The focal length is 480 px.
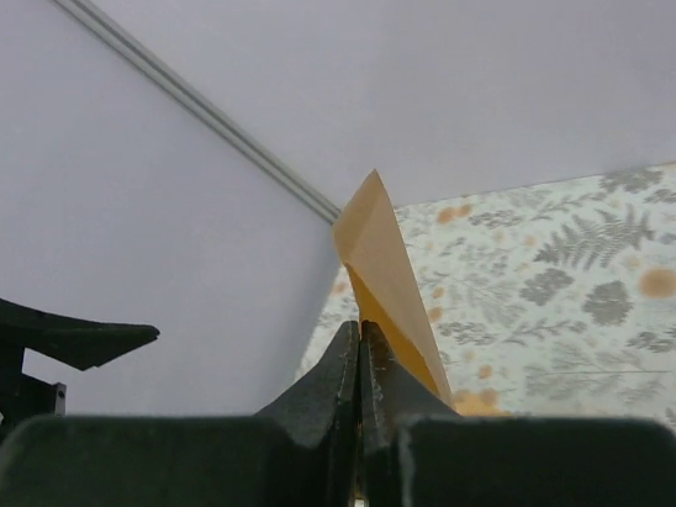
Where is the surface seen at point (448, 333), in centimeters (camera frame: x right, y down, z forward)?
(16.9, 12.3, 72.5)

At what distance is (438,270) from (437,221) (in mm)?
113

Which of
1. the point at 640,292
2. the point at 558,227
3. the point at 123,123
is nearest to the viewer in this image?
the point at 640,292

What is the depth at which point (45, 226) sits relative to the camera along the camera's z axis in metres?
0.751

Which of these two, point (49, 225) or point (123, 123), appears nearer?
point (49, 225)

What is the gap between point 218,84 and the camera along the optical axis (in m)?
0.842

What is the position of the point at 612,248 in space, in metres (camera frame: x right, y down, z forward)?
(0.358, -0.006, 0.610)

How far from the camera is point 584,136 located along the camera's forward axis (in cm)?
63.9

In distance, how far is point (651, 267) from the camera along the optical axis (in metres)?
0.561

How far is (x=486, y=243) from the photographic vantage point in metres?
0.767

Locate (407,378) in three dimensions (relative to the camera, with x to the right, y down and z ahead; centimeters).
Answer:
(1.4, 2.5, 9.6)

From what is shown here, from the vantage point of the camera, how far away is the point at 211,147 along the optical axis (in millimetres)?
929

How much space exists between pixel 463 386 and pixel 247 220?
1.760 ft

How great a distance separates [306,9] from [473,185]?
392 mm

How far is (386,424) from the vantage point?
0.071 metres

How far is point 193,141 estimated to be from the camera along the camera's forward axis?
907 mm

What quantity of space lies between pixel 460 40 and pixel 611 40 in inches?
6.51

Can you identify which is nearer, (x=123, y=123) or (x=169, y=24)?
(x=169, y=24)

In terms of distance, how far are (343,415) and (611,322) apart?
23.02 inches

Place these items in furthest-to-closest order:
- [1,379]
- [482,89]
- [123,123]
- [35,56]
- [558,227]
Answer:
[123,123] > [35,56] > [558,227] > [482,89] > [1,379]

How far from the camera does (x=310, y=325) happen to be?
1043mm

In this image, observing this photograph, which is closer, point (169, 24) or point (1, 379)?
point (1, 379)

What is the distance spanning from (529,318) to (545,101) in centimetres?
28.6
